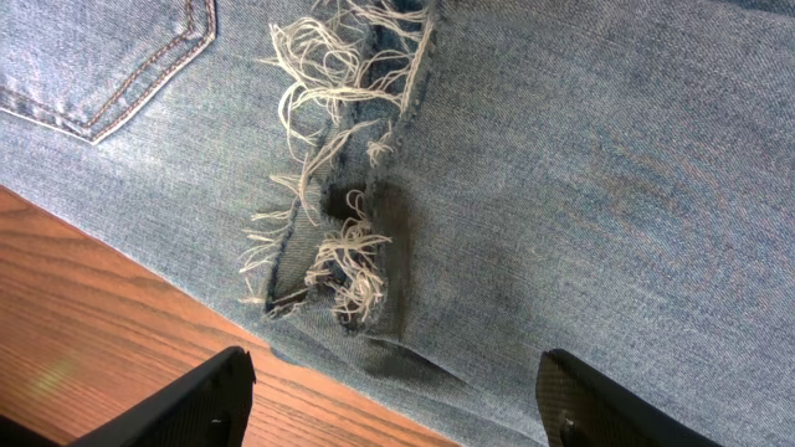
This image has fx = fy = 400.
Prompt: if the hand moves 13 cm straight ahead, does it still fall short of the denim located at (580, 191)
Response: No.

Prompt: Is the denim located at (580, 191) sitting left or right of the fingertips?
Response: Right.

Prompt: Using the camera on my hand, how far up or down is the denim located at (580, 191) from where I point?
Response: 2.0 cm up.

